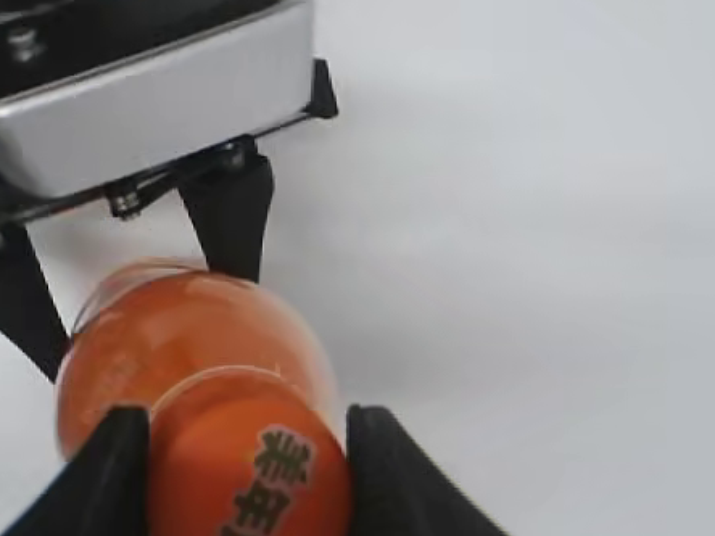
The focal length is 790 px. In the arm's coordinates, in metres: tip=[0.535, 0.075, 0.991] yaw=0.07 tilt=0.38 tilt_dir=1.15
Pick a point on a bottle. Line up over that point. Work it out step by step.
Bottle: at (192, 345)
Where the gripper would land: (250, 469)
Gap right in the picture ≈ -0.006 m
Gap up in the picture ≈ 0.016 m
Picture right, in the arm's axes = (cos(yaw), sin(yaw)) = (cos(0.07), sin(0.07)) = (0.998, 0.070)
Picture up, in the arm's axes = (-sin(yaw), cos(yaw)) = (-0.070, 0.998)
Move = gap right × picture right + gap up × picture up = -0.006 × (0.998, 0.070) + 0.016 × (-0.070, 0.998) = (-0.007, 0.016) m
Goal = tip + move = (0.535, 0.075) + (-0.007, 0.016) = (0.528, 0.091) m
Length of the move = √((-0.007)² + 0.016²) = 0.017 m
Lined up before the move (within 0.02 m)? 0.017 < 0.02, so yes
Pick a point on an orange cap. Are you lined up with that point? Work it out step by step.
Orange cap: at (248, 494)
Where the gripper would land: (250, 469)
Gap right in the picture ≈ -0.004 m
Gap up in the picture ≈ 0.002 m
Picture right, in the arm's axes = (cos(yaw), sin(yaw)) = (cos(0.07), sin(0.07)) = (0.998, 0.070)
Picture up, in the arm's axes = (-sin(yaw), cos(yaw)) = (-0.070, 0.998)
Move = gap right × picture right + gap up × picture up = -0.004 × (0.998, 0.070) + 0.002 × (-0.070, 0.998) = (-0.004, 0.002) m
Goal = tip + move = (0.535, 0.075) + (-0.004, 0.002) = (0.531, 0.077) m
Length of the move = √((-0.004)² + 0.002²) = 0.004 m
Lined up (within 0.02 m)? 0.004 < 0.02, so yes
